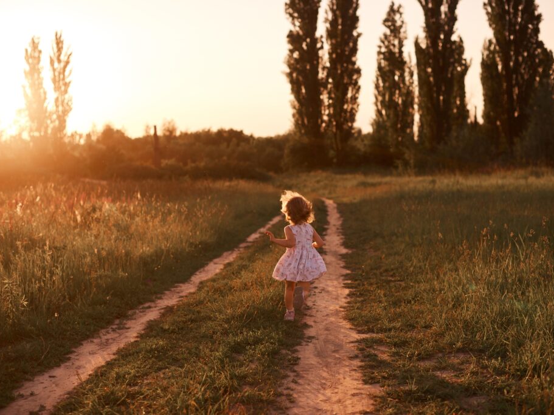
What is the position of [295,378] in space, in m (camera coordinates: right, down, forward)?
(0.18, 1.60, 4.57)

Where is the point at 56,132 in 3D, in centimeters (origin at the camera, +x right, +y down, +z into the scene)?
(-1653, -566, 3673)

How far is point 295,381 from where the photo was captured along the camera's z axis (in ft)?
14.8

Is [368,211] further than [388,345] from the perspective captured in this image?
Yes

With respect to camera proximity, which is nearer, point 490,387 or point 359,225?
point 490,387

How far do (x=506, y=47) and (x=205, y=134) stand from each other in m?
44.3

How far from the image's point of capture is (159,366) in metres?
4.93

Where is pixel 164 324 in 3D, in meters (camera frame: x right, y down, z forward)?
(-1.45, 1.51, 6.31)

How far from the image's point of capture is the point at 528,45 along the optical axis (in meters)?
32.6

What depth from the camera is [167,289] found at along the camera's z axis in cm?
849

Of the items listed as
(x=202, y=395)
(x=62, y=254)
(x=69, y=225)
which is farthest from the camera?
(x=69, y=225)

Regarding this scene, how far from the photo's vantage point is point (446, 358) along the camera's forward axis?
4827 mm

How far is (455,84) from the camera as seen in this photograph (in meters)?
42.0

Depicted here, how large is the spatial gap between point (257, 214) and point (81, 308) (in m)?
12.0

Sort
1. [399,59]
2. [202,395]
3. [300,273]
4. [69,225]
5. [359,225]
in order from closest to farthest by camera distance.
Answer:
[202,395], [300,273], [69,225], [359,225], [399,59]

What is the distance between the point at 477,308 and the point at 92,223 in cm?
925

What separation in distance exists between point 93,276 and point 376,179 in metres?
27.3

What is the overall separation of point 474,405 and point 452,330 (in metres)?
1.66

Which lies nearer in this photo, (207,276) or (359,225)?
(207,276)

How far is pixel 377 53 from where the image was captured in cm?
4599

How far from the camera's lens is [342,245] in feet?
41.1

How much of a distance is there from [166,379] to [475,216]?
410 inches

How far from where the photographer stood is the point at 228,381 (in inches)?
170
